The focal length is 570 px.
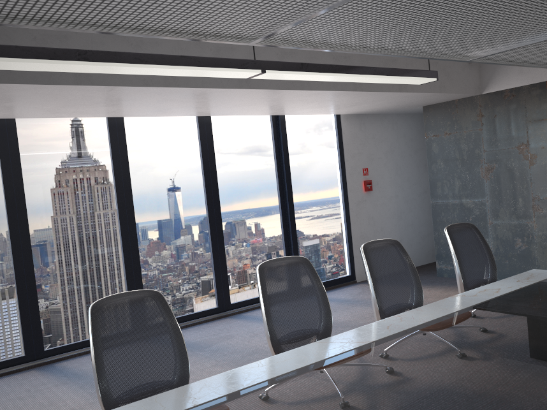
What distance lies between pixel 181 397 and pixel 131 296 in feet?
2.24

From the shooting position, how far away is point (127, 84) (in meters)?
4.61

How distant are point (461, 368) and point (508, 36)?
1.76 metres

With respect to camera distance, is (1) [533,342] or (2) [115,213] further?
(2) [115,213]

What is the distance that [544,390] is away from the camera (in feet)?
7.13

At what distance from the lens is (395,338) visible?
10.0 feet

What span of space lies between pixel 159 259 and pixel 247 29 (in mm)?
4811

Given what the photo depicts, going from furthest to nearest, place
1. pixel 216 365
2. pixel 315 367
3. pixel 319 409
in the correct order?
pixel 216 365, pixel 315 367, pixel 319 409

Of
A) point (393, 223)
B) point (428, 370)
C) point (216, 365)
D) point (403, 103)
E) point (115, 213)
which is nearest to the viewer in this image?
point (428, 370)

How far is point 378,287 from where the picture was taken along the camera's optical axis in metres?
3.85

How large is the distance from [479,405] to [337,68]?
9.99 ft

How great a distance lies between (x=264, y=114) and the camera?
7389mm

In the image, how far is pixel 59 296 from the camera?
6.15m

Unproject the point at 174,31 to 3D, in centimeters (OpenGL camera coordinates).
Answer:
(-40, 71, -233)

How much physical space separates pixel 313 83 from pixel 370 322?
8.76ft

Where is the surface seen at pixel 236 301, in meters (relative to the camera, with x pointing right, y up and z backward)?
(-0.48, -1.27, -7.44)

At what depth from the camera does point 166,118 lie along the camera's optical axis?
22.7ft

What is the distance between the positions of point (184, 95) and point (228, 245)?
2618 mm

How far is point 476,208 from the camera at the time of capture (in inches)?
303

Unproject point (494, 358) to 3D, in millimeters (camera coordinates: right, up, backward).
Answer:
(1030, -713, -2594)

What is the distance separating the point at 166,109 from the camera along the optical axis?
6.09 m

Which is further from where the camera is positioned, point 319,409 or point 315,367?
point 315,367

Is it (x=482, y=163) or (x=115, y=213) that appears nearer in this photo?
(x=115, y=213)
